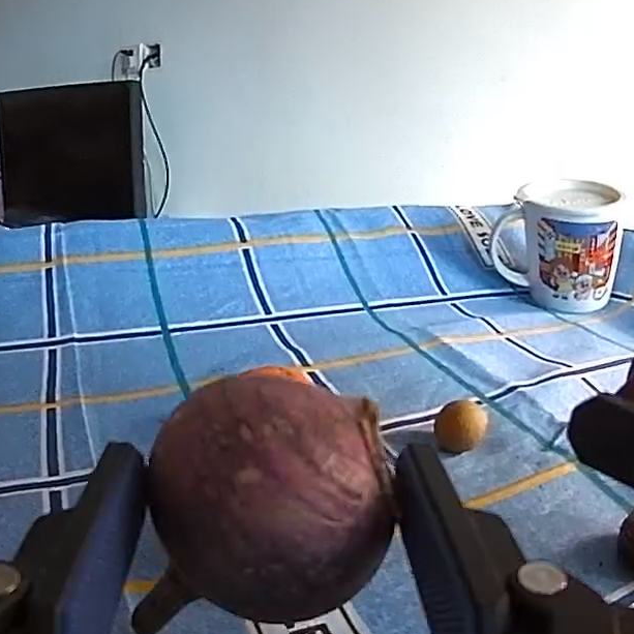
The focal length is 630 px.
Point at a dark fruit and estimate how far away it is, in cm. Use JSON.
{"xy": [272, 511], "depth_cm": 9.7}
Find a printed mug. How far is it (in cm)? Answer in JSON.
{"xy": [571, 217], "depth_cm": 45.5}
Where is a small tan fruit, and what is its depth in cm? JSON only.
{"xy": [461, 422], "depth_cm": 29.1}
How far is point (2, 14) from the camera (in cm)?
223.4
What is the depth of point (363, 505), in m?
0.10
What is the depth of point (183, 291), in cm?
46.6
